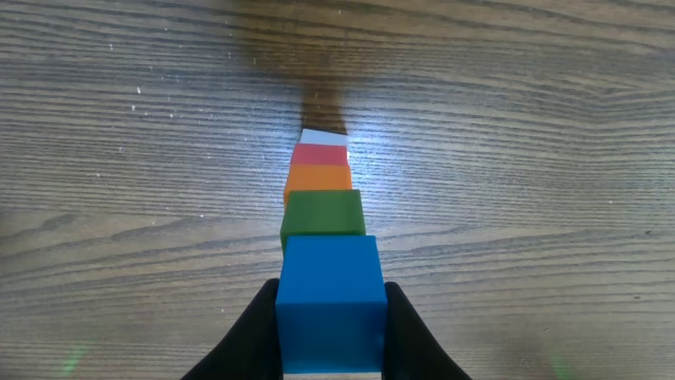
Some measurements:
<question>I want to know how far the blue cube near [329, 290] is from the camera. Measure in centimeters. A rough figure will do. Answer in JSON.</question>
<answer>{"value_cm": 8}</answer>
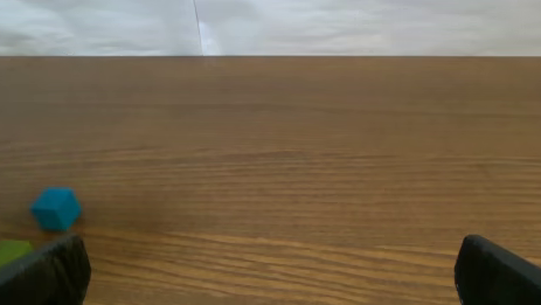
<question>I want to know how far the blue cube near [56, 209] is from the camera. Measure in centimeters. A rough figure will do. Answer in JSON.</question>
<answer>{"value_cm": 33}</answer>
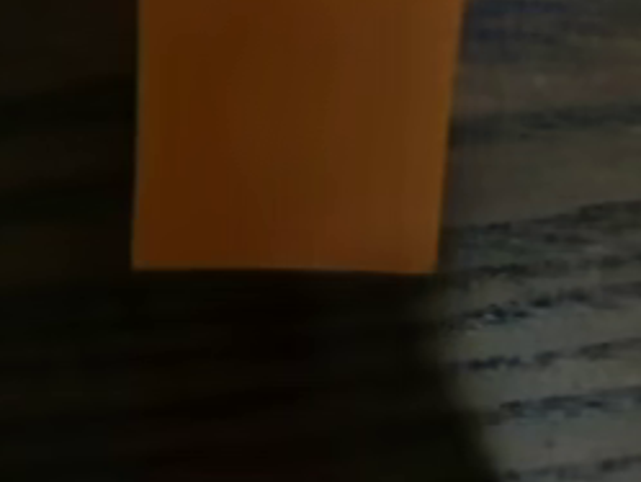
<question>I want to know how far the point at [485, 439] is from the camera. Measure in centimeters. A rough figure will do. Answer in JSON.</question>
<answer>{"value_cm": 11}</answer>
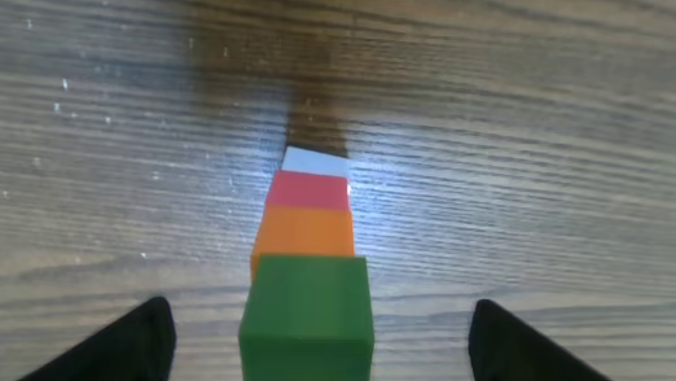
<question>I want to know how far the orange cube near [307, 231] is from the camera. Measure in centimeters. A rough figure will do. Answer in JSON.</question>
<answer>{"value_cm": 12}</answer>
